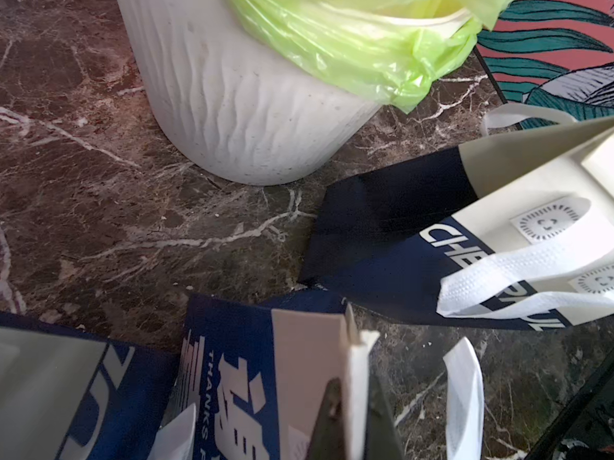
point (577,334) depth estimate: 447 mm
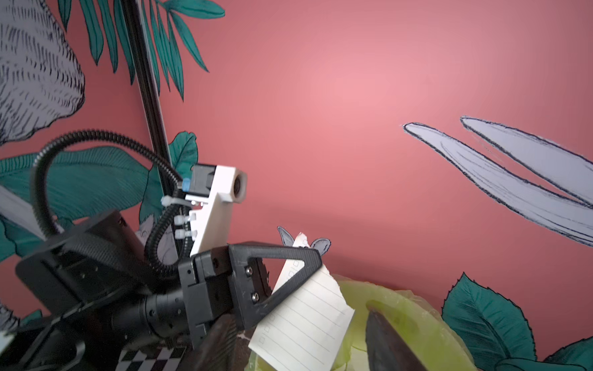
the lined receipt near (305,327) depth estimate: 187 mm
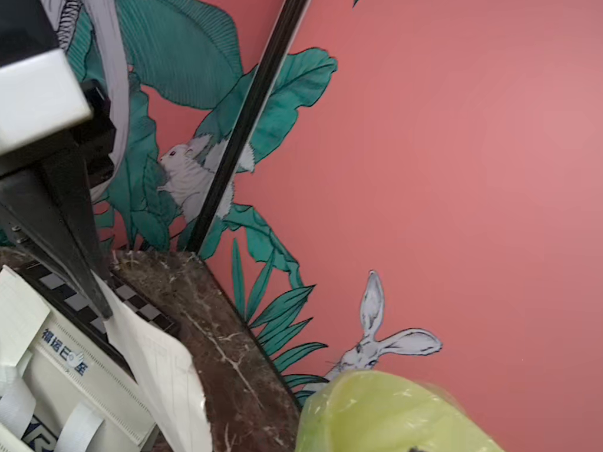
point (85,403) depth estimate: 305 mm
